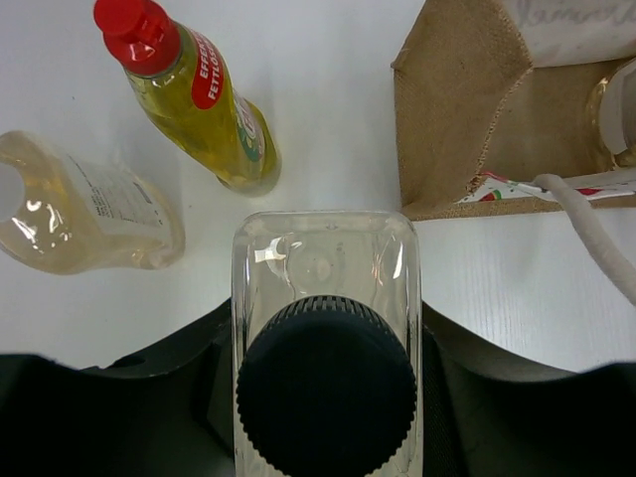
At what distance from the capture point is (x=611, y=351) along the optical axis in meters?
0.33

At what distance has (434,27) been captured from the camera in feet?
0.77

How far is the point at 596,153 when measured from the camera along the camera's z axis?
12.62 inches

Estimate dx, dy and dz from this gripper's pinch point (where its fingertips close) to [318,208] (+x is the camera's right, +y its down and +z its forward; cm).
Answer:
(-0.5, -4.7, 19.8)

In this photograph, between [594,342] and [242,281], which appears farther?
[594,342]

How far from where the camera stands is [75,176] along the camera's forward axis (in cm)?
22.5

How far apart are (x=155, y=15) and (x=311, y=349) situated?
0.508 ft

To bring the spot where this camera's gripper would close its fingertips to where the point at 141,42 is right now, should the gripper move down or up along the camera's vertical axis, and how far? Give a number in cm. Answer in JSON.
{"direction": "up", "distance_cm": 10.1}

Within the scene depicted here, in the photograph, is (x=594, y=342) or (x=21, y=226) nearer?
(x=21, y=226)

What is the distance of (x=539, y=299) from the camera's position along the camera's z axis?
331 mm

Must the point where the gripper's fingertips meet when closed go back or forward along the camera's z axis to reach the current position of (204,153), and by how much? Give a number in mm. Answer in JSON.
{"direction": "forward", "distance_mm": 76}

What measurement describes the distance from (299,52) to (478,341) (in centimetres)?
33.8

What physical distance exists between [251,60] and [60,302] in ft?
0.94

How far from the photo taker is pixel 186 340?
0.09 m

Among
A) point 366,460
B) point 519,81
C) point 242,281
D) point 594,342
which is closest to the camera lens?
point 366,460

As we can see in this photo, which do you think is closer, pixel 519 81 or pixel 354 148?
pixel 519 81

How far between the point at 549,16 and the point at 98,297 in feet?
1.38

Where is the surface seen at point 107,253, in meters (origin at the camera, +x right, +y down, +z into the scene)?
(-0.133, 0.009, 0.237)

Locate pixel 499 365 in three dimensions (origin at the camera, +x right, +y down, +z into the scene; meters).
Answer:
(0.032, 0.023, 0.070)

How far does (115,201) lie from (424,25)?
0.750 feet

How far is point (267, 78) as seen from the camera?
357mm

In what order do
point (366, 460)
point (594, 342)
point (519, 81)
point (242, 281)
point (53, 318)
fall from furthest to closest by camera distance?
point (53, 318)
point (594, 342)
point (519, 81)
point (242, 281)
point (366, 460)

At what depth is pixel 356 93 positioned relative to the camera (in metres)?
0.35

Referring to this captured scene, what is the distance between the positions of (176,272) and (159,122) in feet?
0.59

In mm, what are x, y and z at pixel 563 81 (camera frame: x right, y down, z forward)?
(208, -135, 331)

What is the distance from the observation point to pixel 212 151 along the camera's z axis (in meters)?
0.23

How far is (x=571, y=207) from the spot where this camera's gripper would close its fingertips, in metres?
0.12
